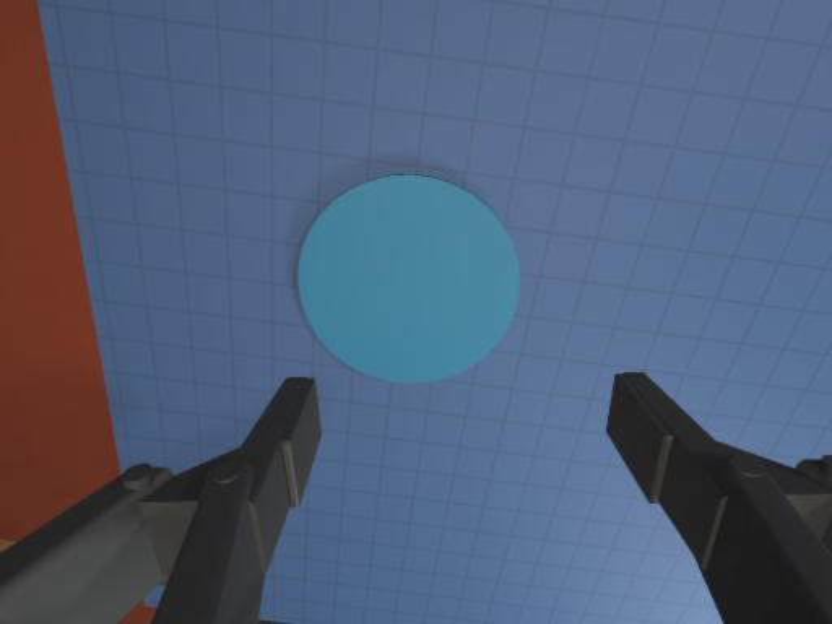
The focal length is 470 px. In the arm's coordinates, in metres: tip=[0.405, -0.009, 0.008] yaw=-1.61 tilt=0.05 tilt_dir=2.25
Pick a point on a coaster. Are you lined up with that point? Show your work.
Coaster: at (408, 278)
Where the gripper would land: (451, 270)
Offset right in the image: about -0.019 m
Offset up in the image: about -0.004 m
Image right, in the arm's axes = (cos(yaw), sin(yaw)) = (cos(-1.61), sin(-1.61)) = (-0.039, -0.999)
Image up, in the arm's axes = (-sin(yaw), cos(yaw)) = (0.999, -0.039)
Move = offset right * image right + offset up * image up = -0.019 * (-0.039, -0.999) + (-0.004) * (0.999, -0.039) = (-0.003, 0.019) m
Target = tip + move = (0.405, -0.009) + (-0.003, 0.019) = (0.402, 0.010) m
Length of the move = sqrt((-0.003)^2 + 0.019^2) = 0.019 m
Lined up (within 0.02 m)? 0.019 < 0.02, so yes
